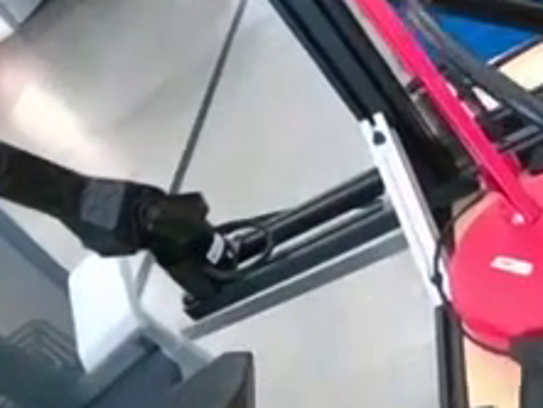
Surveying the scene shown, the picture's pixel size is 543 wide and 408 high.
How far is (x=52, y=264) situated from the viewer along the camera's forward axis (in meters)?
1.29

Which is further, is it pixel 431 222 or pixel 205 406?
pixel 431 222

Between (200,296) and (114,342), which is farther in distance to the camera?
(114,342)

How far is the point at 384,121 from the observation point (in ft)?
1.99

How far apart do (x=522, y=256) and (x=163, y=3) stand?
4.98 meters

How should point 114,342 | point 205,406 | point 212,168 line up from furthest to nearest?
1. point 212,168
2. point 114,342
3. point 205,406

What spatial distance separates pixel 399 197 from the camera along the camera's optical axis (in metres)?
0.60

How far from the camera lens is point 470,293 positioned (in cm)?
52.7

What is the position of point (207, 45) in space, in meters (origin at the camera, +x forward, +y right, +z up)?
(4.291, -0.331, 0.834)

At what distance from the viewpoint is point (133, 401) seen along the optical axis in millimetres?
1315

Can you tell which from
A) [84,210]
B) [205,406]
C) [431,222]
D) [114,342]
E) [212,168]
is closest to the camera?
[205,406]

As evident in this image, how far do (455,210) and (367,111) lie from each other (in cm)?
10.6

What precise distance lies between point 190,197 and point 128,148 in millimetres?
3212

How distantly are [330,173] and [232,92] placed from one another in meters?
1.20

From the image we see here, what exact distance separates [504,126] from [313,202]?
7.62 inches

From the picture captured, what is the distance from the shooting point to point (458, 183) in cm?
63.3

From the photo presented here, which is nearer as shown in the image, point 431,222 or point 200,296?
point 431,222

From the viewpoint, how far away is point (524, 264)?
20.28 inches

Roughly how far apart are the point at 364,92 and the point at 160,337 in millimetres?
750

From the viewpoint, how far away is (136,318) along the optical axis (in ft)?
3.31

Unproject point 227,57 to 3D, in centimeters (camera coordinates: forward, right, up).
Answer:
(405.5, -21.5, 72.8)

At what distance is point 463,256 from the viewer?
0.56m

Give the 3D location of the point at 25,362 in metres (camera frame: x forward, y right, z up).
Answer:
(1.352, -0.413, -0.269)
